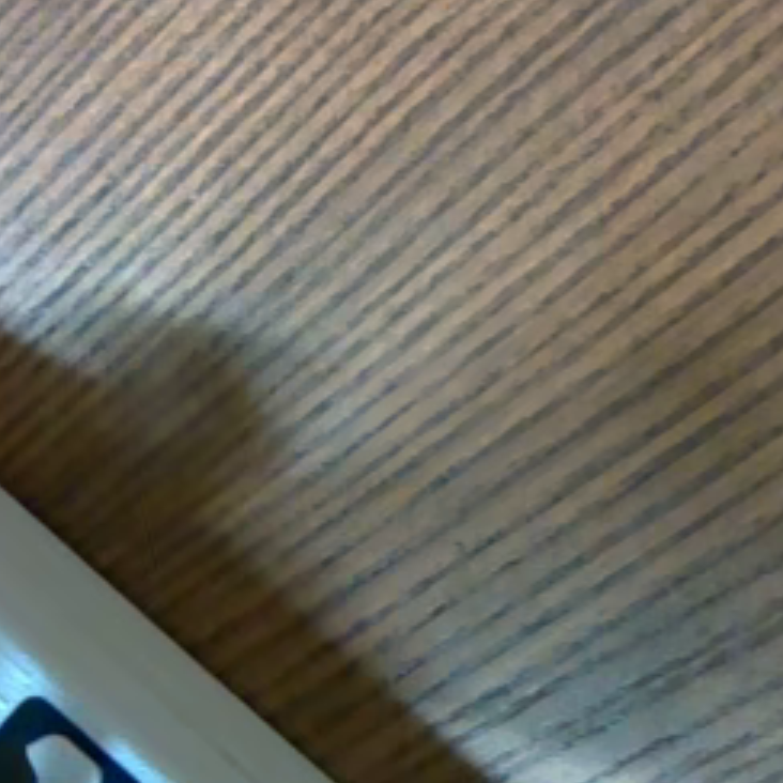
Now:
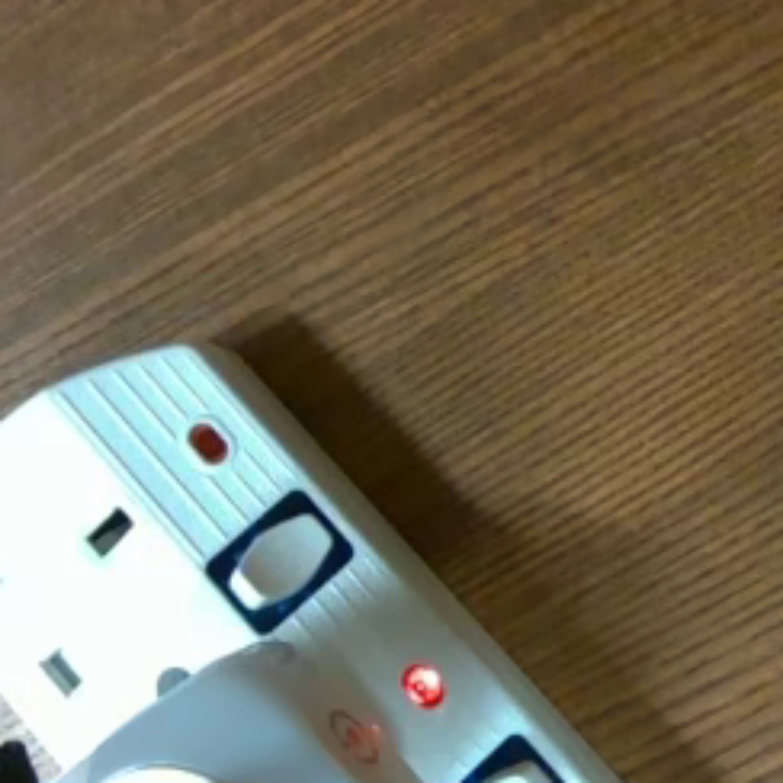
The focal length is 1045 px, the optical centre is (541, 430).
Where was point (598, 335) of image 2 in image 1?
[91, 22]
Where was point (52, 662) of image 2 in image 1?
out of view
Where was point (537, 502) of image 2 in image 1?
[58, 319]
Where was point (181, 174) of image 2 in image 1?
out of view
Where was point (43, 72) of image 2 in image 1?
out of view
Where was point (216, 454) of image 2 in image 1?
out of view
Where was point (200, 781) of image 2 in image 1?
out of view
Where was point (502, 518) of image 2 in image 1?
[13, 351]
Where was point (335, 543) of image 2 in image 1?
out of view
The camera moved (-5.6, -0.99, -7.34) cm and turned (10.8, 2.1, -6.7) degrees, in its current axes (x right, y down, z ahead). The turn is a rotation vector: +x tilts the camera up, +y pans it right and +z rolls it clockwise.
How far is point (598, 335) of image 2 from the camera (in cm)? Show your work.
Same point in image 1: (91, 22)
Lens distortion: small
Without the rotation = (91, 22) rotated by (-10.8, -2.1, 6.7) degrees = (110, 182)
Shift in x = 110 - 598 = -488 px
Pixels from centre = 110 - 541 = -431 px
Depth = (focal length × move right - pixels from centre × move ahead) / shift = (1045 × (-5.6) - (-431) × (-7.34)) / (-488) = (-5852 - 3163.54) / (-488) = -9015.54 / (-488) = 18.5 cm
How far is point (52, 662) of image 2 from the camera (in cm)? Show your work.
Same point in image 1: out of view, so can't triangulate
Depth ≈ 17.4 cm
